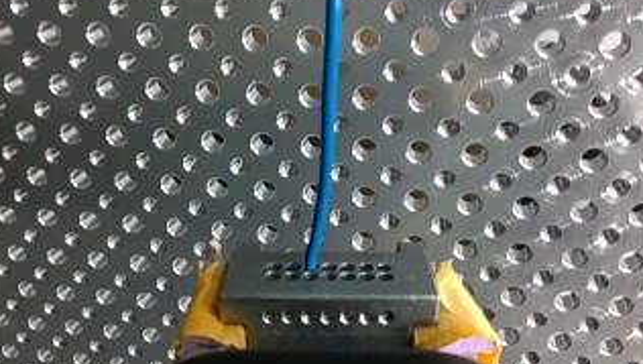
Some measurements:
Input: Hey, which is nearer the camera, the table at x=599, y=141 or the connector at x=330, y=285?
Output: The connector.
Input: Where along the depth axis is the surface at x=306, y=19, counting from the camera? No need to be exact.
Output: ~21 centimeters.
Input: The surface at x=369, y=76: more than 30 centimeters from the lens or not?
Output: No.
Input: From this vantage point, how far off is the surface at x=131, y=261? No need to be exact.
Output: ~27 centimeters.
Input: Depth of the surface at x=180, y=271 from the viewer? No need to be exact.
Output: ~27 centimeters.
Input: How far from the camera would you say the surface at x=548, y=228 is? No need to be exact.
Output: ~24 centimeters.
